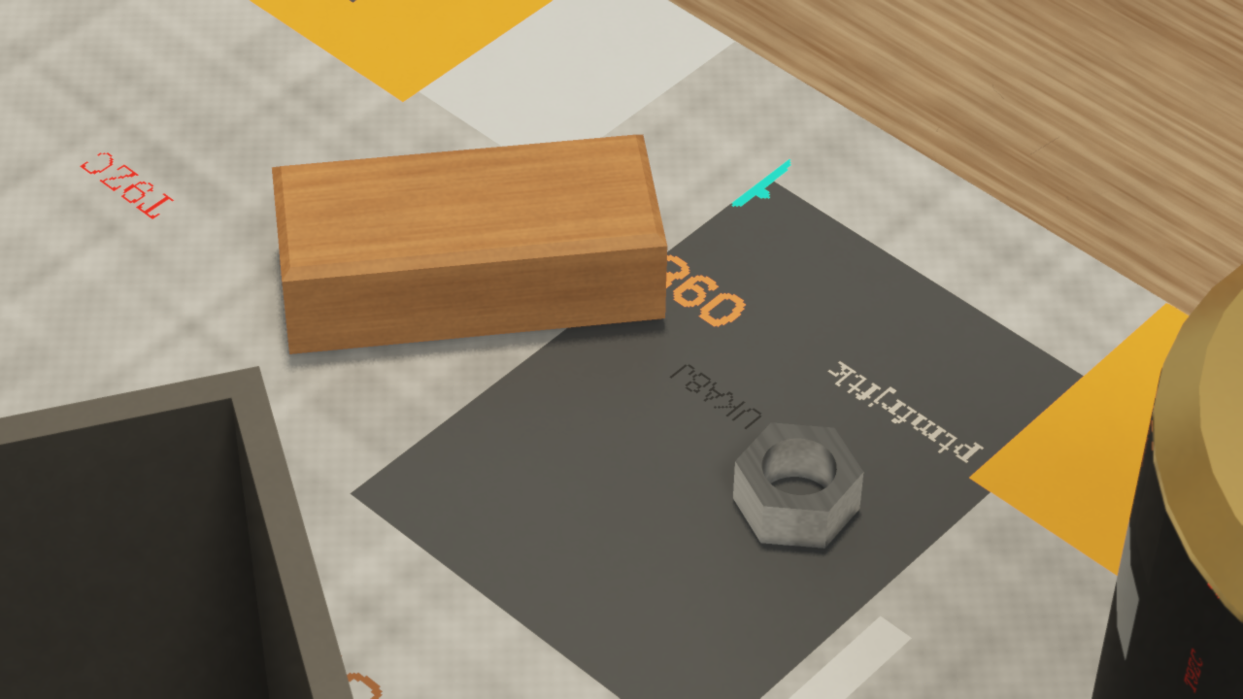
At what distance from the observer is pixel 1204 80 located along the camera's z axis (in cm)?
190.8

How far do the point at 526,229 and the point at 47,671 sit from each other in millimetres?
110

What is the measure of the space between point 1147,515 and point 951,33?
1656 millimetres

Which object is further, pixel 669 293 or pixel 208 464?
pixel 669 293

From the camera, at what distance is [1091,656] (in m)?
0.415

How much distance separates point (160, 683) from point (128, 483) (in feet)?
0.129

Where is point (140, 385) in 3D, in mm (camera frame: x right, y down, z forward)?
(-73, 5, 448)

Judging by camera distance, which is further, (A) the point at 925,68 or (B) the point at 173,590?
(A) the point at 925,68

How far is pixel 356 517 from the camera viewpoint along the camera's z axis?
431mm

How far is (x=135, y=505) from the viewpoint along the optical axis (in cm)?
35.4

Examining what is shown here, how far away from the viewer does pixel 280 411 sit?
44.5cm

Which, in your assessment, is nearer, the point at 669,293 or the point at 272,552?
the point at 272,552

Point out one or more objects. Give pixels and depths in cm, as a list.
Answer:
- block (469,243): 44.3 cm

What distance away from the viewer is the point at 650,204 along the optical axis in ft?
1.475

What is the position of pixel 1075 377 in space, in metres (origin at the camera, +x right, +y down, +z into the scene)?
(0.069, 0.004, 0.451)

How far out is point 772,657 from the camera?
16.31 inches

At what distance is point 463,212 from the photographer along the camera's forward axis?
44.8 cm
